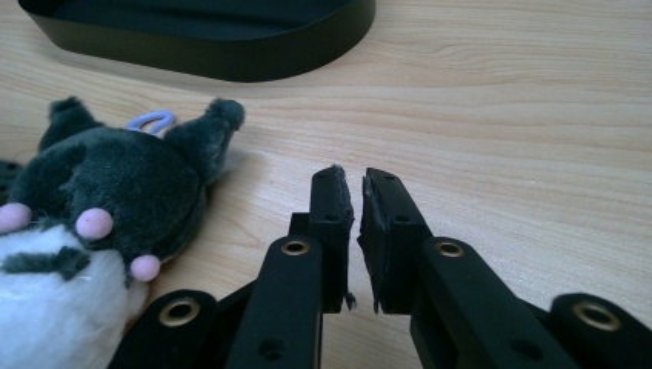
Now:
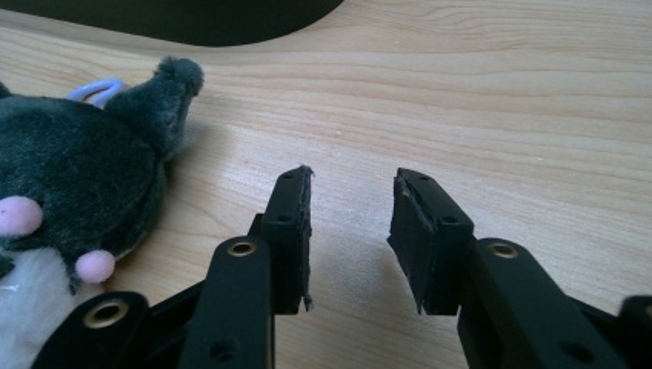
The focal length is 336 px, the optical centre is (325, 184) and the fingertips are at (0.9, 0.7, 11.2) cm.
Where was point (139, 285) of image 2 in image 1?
[180, 284]
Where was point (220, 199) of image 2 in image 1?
[249, 213]
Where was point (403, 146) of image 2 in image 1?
[408, 170]
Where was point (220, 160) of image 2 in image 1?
[250, 181]
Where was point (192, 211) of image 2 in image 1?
[226, 223]
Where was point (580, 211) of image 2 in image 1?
[568, 230]
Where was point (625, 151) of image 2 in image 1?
[613, 176]
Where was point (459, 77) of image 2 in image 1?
[461, 108]
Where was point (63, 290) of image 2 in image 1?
[121, 284]
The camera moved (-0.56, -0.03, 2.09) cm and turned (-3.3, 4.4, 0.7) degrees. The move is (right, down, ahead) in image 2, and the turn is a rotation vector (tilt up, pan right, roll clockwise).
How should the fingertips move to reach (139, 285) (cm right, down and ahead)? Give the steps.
In image 1: (180, 284)
Lens distortion: small, but the parallax is too slight for a reliable depth
Depth by eye: about 11.9 cm
Right of the camera = (x - centre x) * depth / focal length = (139 - 325) * 11.9 / 336 = -6.6 cm
Down from the camera = (y - centre y) * depth / focal length = (285 - 184) * 11.9 / 336 = 3.6 cm
From the fingertips = (right, down, depth) - fingertips = (-6.6, 3.6, 11.9) - (0.9, 0.7, 11.2) = (-7.5, 2.9, 0.7) cm
Would closing now pinch that exact spot? no
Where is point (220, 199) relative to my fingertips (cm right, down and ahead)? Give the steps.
In image 1: (249, 213)
Lens distortion: small
With the camera's turn undone = (249, 213) rotated by (3.3, -4.4, -0.7) degrees = (222, 195)
Disparity in y = 195 - 199 = -4 px, too small to triangulate
Depth by eye: about 13.4 cm
Right of the camera = (x - centre x) * depth / focal length = (220 - 325) * 13.4 / 336 = -4.2 cm
Down from the camera = (y - centre y) * depth / focal length = (199 - 184) * 13.4 / 336 = 0.6 cm
From the fingertips = (right, down, depth) - fingertips = (-4.2, 0.6, 13.4) - (0.9, 0.7, 11.2) = (-5.1, -0.1, 2.2) cm
Would closing now pinch that exact spot? no
